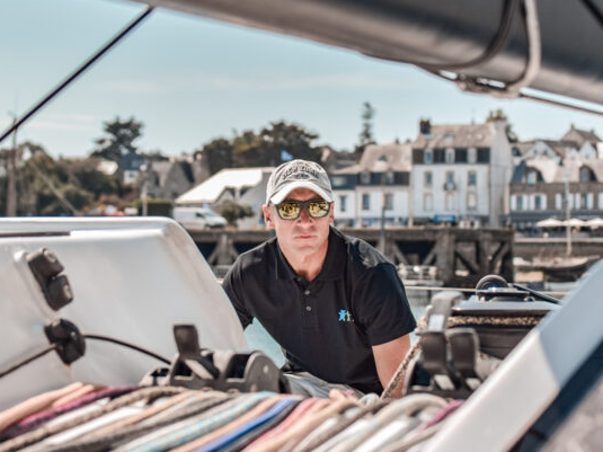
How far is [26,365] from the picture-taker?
248cm

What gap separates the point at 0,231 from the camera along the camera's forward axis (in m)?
2.88

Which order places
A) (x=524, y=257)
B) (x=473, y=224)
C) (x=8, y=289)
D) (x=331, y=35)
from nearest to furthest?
(x=331, y=35) < (x=8, y=289) < (x=524, y=257) < (x=473, y=224)

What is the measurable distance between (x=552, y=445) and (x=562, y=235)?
6974 centimetres

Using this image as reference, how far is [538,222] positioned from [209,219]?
25624 mm

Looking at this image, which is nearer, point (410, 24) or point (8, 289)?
point (410, 24)

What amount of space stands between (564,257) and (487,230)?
9.29 metres

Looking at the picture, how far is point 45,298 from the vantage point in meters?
2.60

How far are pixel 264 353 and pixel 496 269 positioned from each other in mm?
43936

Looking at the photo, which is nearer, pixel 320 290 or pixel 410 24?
pixel 410 24

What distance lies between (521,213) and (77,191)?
97.6 ft

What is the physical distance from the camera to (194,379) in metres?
2.45

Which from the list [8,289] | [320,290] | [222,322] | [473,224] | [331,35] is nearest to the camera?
[331,35]

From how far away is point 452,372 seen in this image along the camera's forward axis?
2009 millimetres

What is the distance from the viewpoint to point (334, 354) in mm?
3804

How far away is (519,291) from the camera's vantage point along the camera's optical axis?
134 inches

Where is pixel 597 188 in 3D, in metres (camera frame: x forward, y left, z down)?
(73.29, -19.50, -2.45)

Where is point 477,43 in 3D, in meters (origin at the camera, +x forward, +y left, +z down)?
(1.56, -0.24, -0.25)

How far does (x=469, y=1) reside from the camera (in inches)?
59.7

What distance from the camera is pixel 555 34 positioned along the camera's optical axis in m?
1.64

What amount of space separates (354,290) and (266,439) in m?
1.82

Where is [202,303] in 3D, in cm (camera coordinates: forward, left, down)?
(314, 28, 22)

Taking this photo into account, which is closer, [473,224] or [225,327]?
[225,327]
